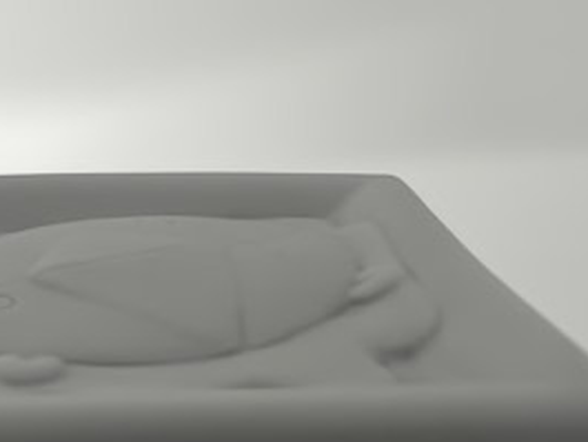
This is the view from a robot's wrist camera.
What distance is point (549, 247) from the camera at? 0.252 metres
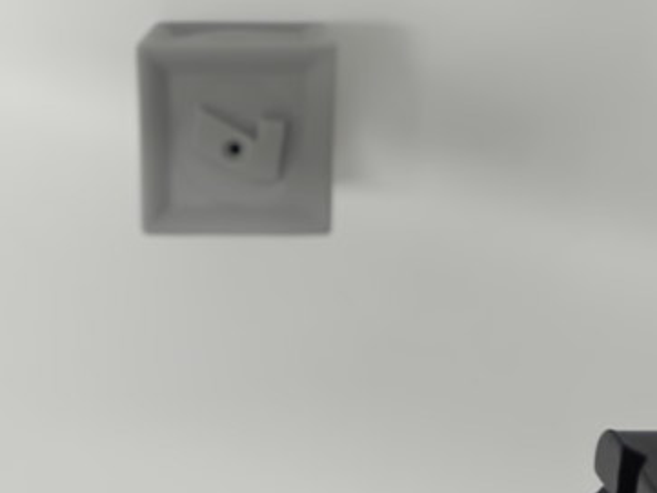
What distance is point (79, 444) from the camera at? 0.339 metres
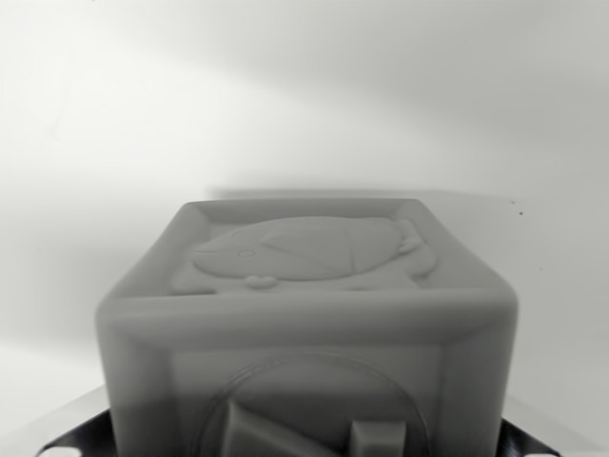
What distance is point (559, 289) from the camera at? 0.129 metres
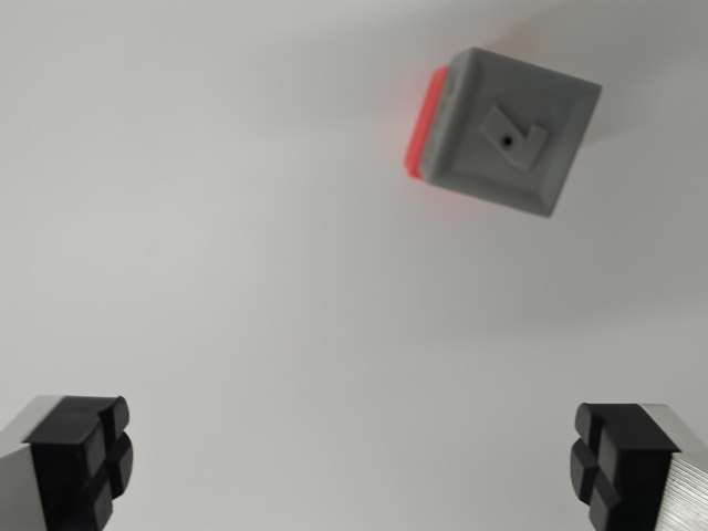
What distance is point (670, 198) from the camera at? 0.338 metres
